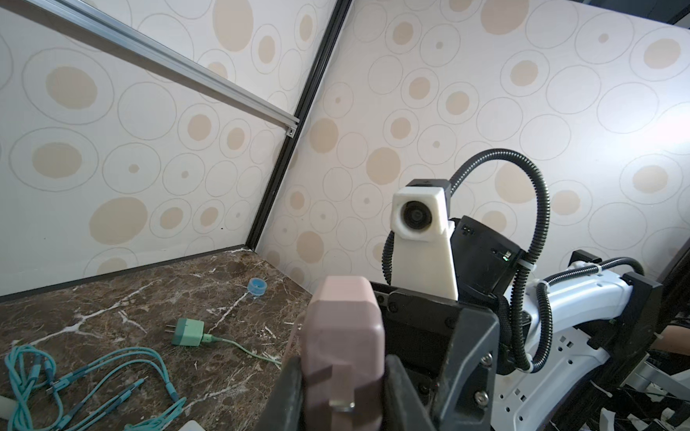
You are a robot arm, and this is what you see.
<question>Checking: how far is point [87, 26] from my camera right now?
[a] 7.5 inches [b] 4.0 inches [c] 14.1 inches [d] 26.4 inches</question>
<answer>[c]</answer>
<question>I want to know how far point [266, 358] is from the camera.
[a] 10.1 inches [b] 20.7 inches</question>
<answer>[b]</answer>
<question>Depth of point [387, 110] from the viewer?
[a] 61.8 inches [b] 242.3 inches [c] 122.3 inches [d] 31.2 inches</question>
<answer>[d]</answer>
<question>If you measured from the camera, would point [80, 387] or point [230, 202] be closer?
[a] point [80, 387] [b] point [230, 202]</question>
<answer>[a]</answer>
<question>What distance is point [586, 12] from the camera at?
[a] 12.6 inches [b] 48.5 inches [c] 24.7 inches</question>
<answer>[c]</answer>
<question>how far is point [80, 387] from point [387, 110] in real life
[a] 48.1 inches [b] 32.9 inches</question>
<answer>[b]</answer>
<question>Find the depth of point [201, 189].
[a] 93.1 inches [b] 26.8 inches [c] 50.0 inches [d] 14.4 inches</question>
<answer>[b]</answer>
